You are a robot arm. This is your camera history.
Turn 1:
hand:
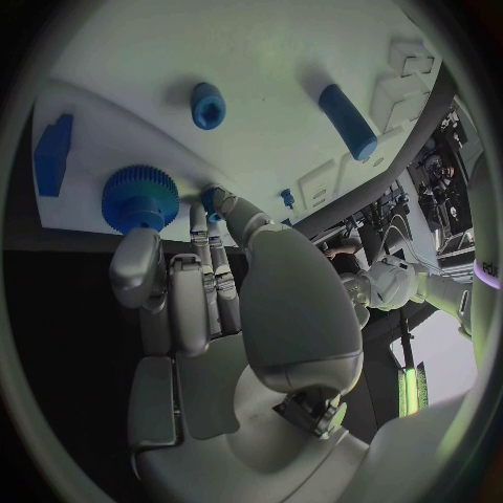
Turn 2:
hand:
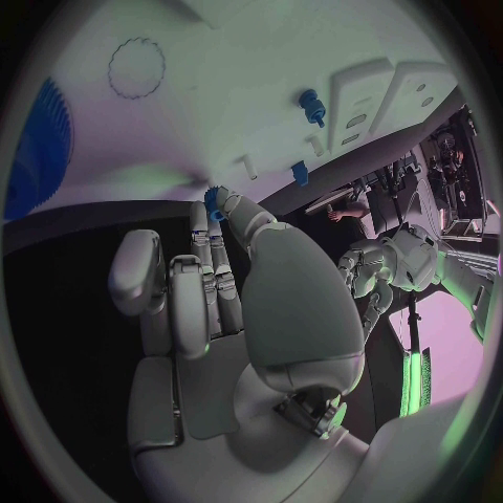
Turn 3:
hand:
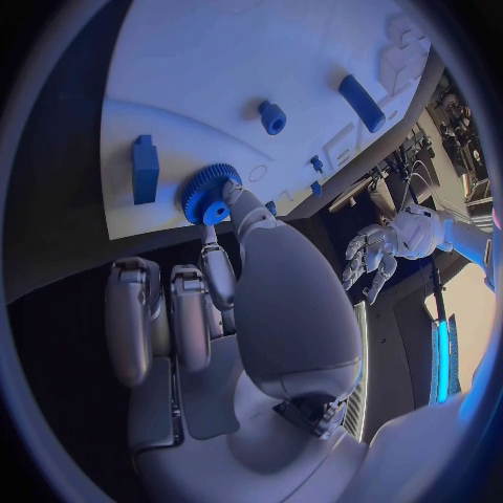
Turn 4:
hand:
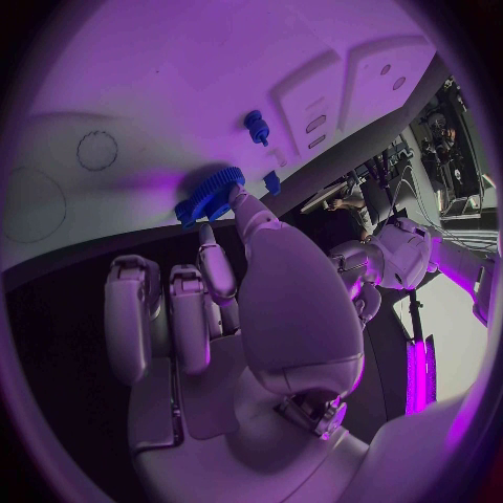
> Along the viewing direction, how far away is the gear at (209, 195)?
around 117 mm
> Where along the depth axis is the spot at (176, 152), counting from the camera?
around 81 mm
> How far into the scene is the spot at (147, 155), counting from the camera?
around 67 mm
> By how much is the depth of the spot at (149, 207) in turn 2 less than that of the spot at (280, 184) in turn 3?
78 mm
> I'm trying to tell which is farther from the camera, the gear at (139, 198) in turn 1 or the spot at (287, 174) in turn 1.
the spot at (287, 174) in turn 1
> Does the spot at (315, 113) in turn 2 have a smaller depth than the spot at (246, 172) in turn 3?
yes
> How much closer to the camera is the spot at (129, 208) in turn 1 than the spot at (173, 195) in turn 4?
47 mm
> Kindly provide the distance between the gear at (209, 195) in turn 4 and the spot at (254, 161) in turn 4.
around 62 mm
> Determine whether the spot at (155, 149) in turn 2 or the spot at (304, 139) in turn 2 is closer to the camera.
the spot at (155, 149) in turn 2
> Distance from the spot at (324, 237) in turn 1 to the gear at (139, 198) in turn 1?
around 1746 mm
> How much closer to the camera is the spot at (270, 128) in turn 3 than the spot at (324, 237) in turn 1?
1453 mm
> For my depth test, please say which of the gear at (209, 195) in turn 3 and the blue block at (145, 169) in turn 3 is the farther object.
the gear
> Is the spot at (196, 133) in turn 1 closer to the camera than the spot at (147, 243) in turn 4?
yes
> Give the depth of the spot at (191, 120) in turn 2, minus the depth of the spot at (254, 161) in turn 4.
-78 mm
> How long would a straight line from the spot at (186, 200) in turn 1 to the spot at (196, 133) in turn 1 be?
around 66 mm
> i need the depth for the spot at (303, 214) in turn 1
around 287 mm
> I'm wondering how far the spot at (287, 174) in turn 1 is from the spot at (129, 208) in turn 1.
around 147 mm
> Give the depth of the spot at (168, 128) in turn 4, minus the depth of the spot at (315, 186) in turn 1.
-113 mm
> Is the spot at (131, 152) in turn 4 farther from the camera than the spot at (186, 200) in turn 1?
no
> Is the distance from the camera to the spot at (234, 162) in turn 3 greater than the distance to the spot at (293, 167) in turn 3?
no
